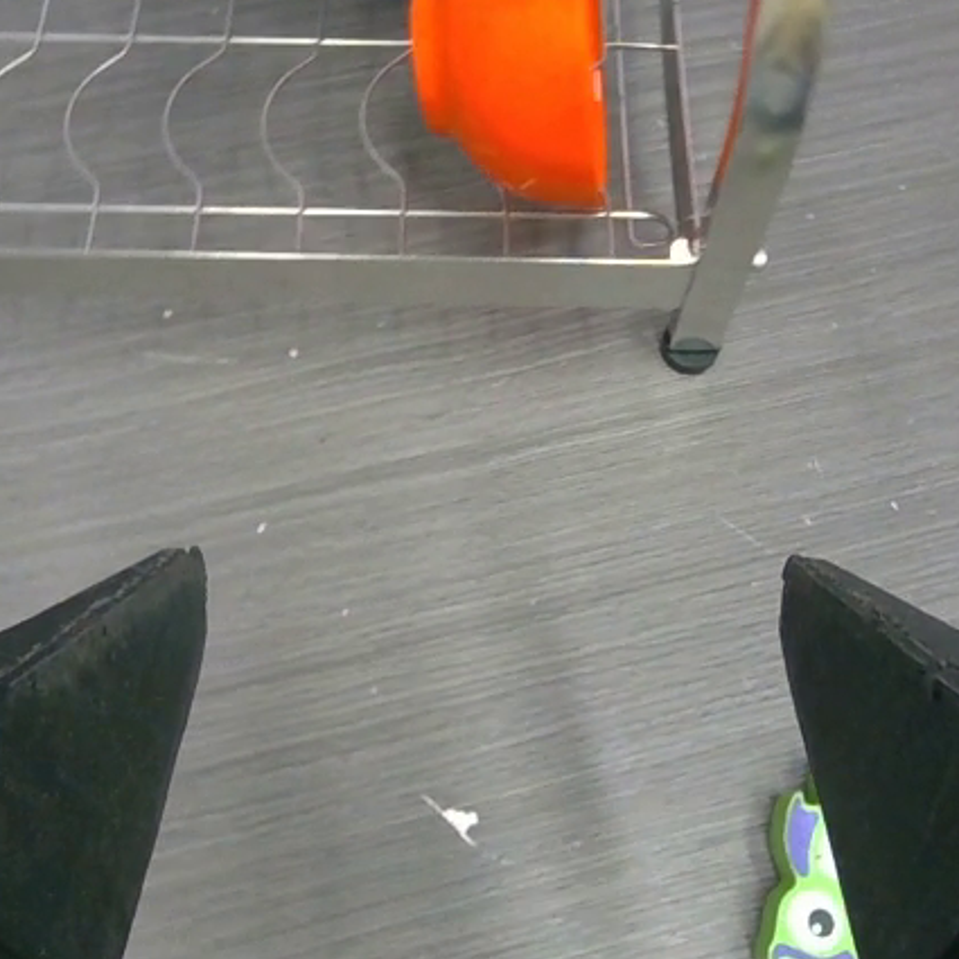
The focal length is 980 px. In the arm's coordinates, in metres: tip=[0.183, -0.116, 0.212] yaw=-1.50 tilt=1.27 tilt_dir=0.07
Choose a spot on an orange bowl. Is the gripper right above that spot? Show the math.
Orange bowl: at (504, 12)
Spot straight below the gripper: (486, 741)
Error right in the picture ≈ 0.002 m
Error up in the picture ≈ 0.200 m
Picture right, in the arm's axes = (cos(yaw), sin(yaw)) = (cos(-1.50), sin(-1.50)) = (0.071, -0.997)
Picture up, in the arm's axes = (-sin(yaw), cos(yaw)) = (0.997, 0.071)
Move = error right × picture right + error up × picture up = 0.002 × (0.071, -0.997) + 0.200 × (0.997, 0.071) = (0.200, 0.012) m
Goal = tip + move = (0.183, -0.116) + (0.200, 0.012) = (0.383, -0.104) m
Distance to move = √(0.200² + 0.012²) = 0.200 m
Lined up (within 0.02 m)? 0.200 ≥ 0.02, so no
